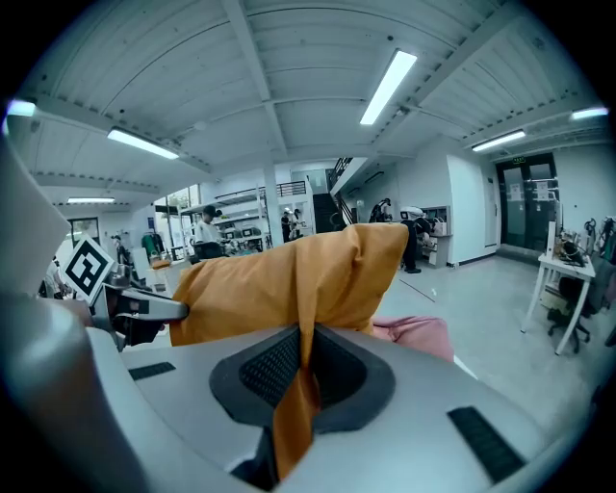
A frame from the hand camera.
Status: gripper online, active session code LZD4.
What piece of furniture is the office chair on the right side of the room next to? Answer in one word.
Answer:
Table
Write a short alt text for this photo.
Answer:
A robot gripper holds up an orange-brown piece of fabric in a large, bright workshop with people in the background.
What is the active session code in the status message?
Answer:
The active session code is LZD4.
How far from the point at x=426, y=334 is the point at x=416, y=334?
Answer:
0.02 m.
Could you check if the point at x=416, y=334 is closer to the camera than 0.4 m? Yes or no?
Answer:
Yes.
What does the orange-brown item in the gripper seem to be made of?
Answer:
Fabric or soft leather
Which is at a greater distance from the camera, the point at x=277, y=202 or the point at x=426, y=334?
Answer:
The point at x=277, y=202.
